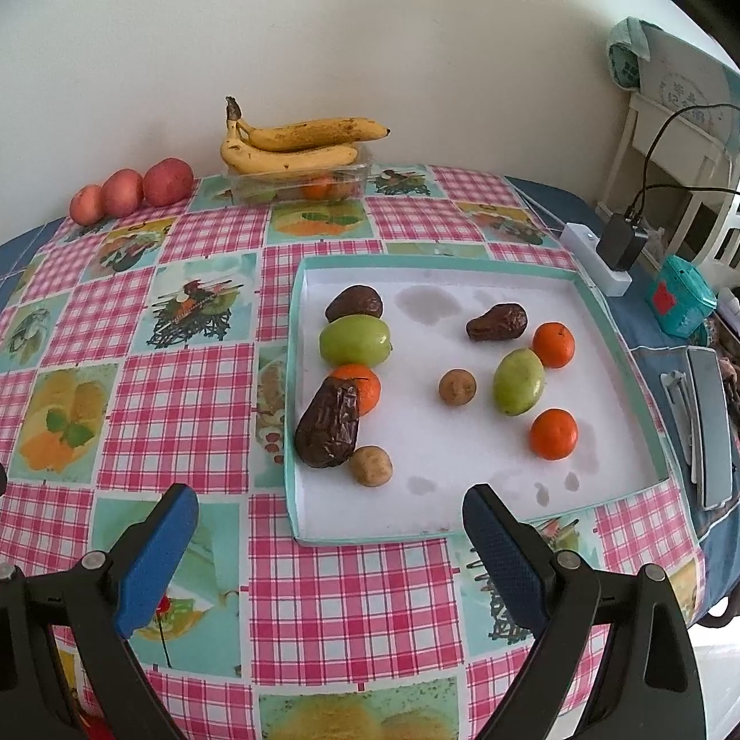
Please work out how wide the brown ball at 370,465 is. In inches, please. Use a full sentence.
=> The brown ball at 370,465 is approximately 1.0 in in width.
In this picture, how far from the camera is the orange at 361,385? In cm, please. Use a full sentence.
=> The camera sees the orange at 361,385 at a depth of 22.0 cm.
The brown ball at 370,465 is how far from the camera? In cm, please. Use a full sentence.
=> The range from the camera to the brown ball at 370,465 is 20.1 cm.
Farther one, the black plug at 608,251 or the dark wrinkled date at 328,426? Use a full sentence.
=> Ranking the black plug at 608,251 and the dark wrinkled date at 328,426 by depth, the farther comes out as the black plug.
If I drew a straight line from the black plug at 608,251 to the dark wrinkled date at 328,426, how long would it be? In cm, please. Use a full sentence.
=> Measured in 3D, the distance from the black plug at 608,251 to the dark wrinkled date at 328,426 is 40.3 cm.
